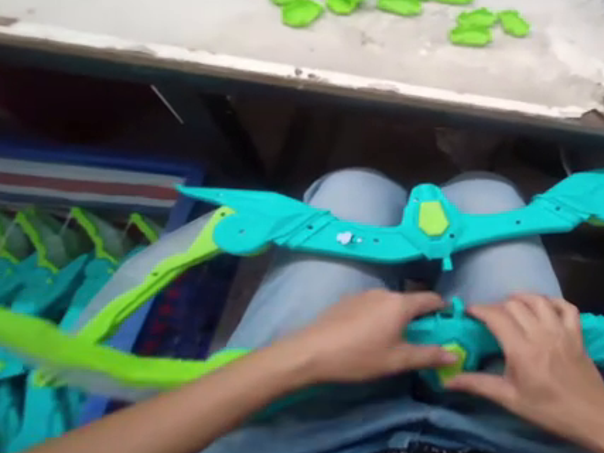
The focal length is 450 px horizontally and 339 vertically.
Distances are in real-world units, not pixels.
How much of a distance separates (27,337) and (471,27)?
44.5 cm

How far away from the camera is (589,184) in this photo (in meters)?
0.365

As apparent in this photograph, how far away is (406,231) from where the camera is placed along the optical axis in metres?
0.382

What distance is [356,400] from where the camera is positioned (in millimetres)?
384

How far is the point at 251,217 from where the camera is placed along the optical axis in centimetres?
40.9

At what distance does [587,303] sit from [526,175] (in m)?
0.823

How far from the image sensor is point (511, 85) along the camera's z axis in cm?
34.0

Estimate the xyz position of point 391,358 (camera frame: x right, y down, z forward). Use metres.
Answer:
(0.059, 0.114, 0.309)

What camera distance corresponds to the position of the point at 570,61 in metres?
0.344

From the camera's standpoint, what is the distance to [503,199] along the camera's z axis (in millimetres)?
411

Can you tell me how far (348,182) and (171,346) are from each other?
1.611 ft

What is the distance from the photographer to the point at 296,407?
390mm

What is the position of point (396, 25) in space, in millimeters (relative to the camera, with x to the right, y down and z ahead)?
(77, -234, 368)

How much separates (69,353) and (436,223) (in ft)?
0.899

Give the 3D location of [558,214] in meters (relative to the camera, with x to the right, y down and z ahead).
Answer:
(0.227, -0.010, 0.366)

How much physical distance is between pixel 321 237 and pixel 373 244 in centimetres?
4.4

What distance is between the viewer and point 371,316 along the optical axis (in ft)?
1.030
